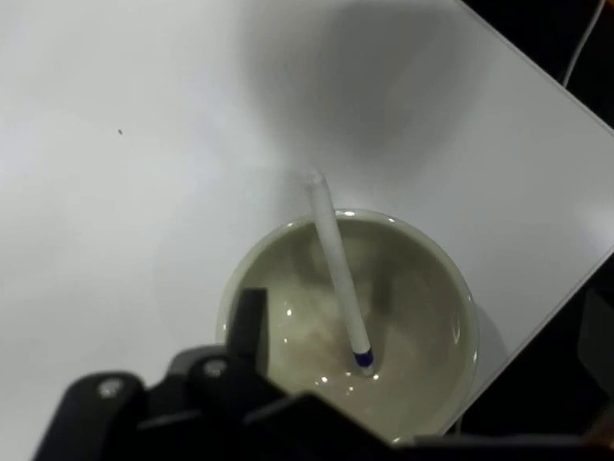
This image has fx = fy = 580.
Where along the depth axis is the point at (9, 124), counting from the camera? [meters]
0.360 m
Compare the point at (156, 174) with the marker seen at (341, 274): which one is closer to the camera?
the marker seen at (341, 274)
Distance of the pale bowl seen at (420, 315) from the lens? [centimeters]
32.9 cm
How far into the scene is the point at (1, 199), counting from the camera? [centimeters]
36.2 cm
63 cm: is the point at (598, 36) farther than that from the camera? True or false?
true
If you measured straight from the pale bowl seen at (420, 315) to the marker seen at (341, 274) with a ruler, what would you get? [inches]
2.3 in
